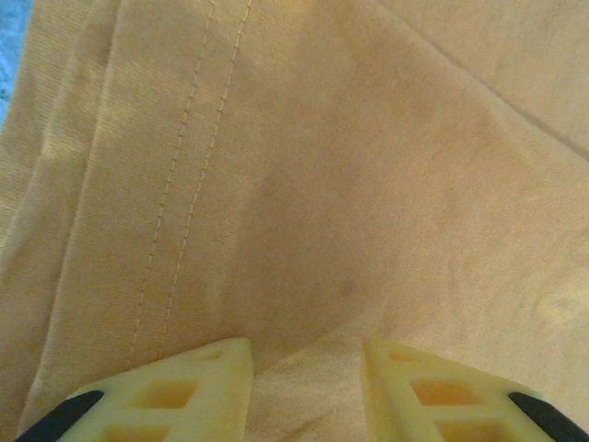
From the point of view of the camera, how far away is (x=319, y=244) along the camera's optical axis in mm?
93

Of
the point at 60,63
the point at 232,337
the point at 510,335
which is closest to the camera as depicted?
the point at 60,63

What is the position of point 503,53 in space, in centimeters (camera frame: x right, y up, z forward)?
(5.8, 4.7, 10.1)

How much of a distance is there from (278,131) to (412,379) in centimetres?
5.9

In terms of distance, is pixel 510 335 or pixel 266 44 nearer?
pixel 266 44

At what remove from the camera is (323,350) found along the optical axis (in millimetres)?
100

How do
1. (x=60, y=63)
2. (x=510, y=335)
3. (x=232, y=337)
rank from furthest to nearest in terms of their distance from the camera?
(x=510, y=335)
(x=232, y=337)
(x=60, y=63)

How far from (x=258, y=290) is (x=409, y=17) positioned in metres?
0.08

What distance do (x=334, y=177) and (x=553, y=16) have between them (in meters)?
0.08

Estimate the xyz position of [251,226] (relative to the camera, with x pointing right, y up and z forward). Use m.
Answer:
(-0.011, -0.001, 0.087)

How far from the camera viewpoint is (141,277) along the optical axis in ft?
0.26

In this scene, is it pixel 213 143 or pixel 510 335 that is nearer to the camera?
pixel 213 143

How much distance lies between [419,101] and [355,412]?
9.1 centimetres

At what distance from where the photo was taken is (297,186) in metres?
0.09

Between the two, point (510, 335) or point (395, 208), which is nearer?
point (395, 208)

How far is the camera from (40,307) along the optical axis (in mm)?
75

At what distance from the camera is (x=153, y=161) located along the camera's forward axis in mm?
77

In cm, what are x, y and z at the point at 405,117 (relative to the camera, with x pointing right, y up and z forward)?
(2.8, 2.7, 9.5)

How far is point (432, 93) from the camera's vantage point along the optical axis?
96mm

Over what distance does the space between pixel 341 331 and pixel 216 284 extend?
38 millimetres

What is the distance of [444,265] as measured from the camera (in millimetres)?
108

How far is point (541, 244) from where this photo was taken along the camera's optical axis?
11.9 cm

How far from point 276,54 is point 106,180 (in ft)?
0.15
